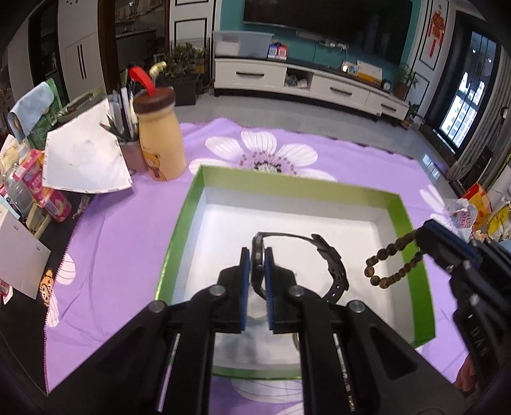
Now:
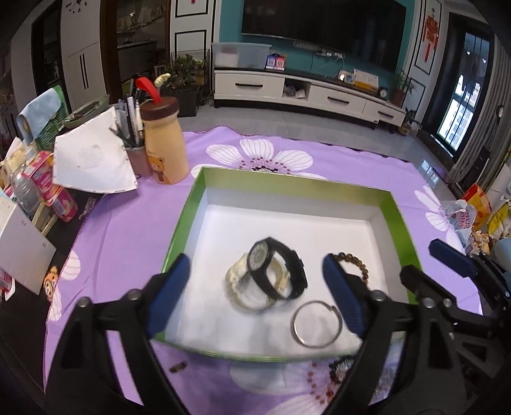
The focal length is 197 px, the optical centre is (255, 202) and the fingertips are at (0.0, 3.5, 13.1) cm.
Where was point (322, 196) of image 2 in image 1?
[327, 197]
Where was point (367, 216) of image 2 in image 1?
[373, 218]
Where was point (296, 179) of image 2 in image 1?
[301, 181]
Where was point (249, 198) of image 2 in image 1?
[251, 197]
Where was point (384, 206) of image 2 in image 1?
[391, 209]
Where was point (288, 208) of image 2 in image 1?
[292, 209]
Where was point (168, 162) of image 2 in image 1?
[164, 158]
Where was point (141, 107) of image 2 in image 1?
[134, 99]
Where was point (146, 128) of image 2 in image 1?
[140, 122]
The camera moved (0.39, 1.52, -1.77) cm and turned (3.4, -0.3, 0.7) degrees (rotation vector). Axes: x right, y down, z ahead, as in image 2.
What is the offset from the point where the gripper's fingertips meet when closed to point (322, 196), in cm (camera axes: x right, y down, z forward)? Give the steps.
Match in image 1: (327, 197)
Lens distortion: small
With the camera's turn undone = (327, 197) rotated by (-3.4, 0.3, -0.7) degrees = (328, 208)
Parallax in y = 208 − 196 = 12 px
Pixels from centre = 208 − 202 = 6 px
Depth = (focal length × move down − pixels from centre × move ahead) / parallax = (197 × 1.52 − 6 × (-1.77)) / 12 = (299.44 − (-10.62)) / 12 = 310.06 / 12 = 25.8 cm
Right of the camera ≈ 9.2 cm
Down from the camera ≈ -0.9 cm
Offset = (right, down, depth) − fingertips = (9.2, -0.9, 25.8) − (0.0, 3.5, 13.1) = (9.2, -4.4, 12.7) cm
Between the fingers? no
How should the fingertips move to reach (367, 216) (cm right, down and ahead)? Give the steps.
Match in image 1: (373, 218)
Lens distortion: significant, but it mostly cancels in the depth
With the camera's turn undone = (373, 218) rotated by (-3.4, 0.3, -0.7) degrees = (375, 228)
Parallax in y = 228 − 216 = 12 px
Pixels from centre = 228 − 202 = 26 px
Depth = (focal length × move down − pixels from centre × move ahead) / parallax = (197 × 1.52 − 26 × (-1.77)) / 12 = (299.44 − (-46.02)) / 12 = 345.46 / 12 = 28.8 cm
Right of the camera ≈ 18.6 cm
Down from the camera ≈ 2.3 cm
Offset = (right, down, depth) − fingertips = (18.6, 2.3, 28.8) − (0.0, 3.5, 13.1) = (18.6, -1.2, 15.7) cm
Between the fingers? no
